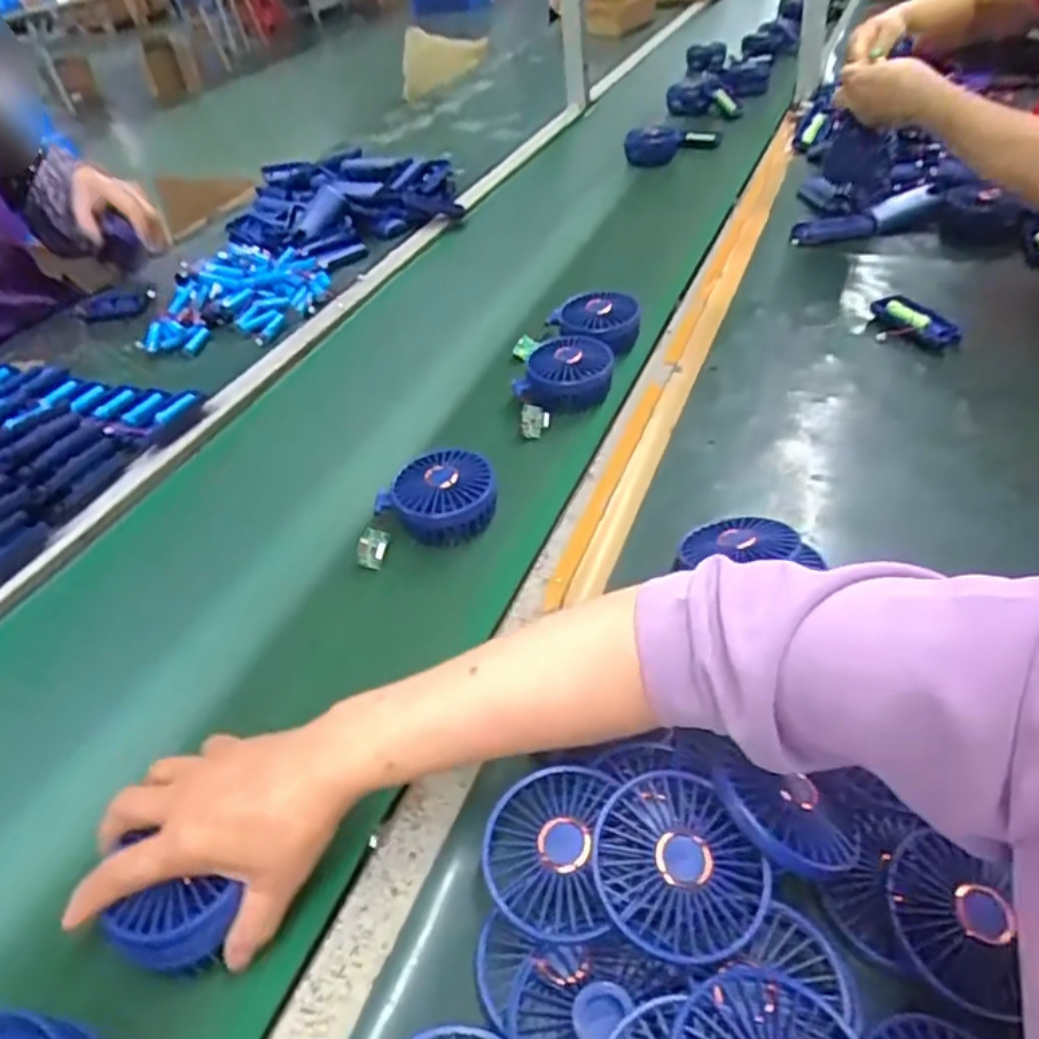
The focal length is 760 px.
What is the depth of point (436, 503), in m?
0.629
